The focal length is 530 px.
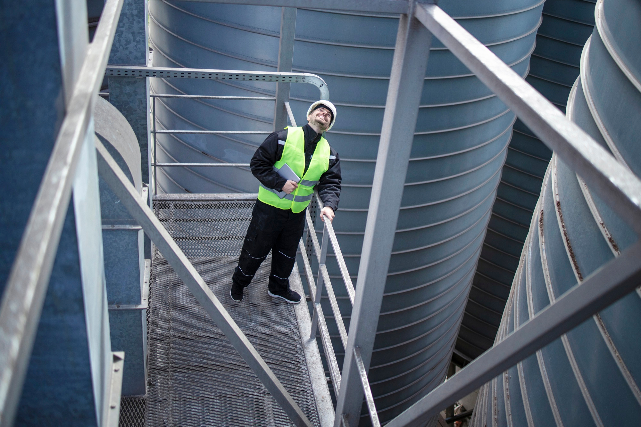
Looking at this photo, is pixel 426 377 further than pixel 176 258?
Yes

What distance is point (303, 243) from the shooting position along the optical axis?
11.3 ft

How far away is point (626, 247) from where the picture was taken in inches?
60.7

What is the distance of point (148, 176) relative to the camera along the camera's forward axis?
304 centimetres

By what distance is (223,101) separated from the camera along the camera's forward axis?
4.42 meters

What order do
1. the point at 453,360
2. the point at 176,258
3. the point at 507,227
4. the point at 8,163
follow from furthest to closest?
1. the point at 453,360
2. the point at 507,227
3. the point at 176,258
4. the point at 8,163

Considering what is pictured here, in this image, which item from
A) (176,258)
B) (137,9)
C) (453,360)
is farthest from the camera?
(453,360)

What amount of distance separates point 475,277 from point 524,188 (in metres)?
1.75

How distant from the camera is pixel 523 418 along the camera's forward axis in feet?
7.39

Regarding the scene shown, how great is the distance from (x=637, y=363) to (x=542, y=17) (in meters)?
5.68

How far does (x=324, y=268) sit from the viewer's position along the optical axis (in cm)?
265

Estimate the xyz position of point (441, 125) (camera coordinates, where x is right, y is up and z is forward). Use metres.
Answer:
(1.01, 0.73, 4.39)

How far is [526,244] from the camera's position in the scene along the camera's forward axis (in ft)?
10.4

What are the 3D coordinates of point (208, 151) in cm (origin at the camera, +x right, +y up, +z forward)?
(-101, 56, 473)

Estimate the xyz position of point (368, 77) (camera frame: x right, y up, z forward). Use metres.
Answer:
(0.36, 1.03, 3.97)

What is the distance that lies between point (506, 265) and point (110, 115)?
6821 millimetres

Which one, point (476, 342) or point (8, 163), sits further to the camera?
point (476, 342)

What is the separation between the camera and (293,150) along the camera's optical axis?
9.27 feet

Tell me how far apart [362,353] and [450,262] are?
3734mm

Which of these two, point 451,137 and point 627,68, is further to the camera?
point 451,137

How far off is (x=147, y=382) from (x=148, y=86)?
1.59 meters

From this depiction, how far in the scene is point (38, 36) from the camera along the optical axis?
28.2 inches

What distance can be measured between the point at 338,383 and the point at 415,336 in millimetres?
3536
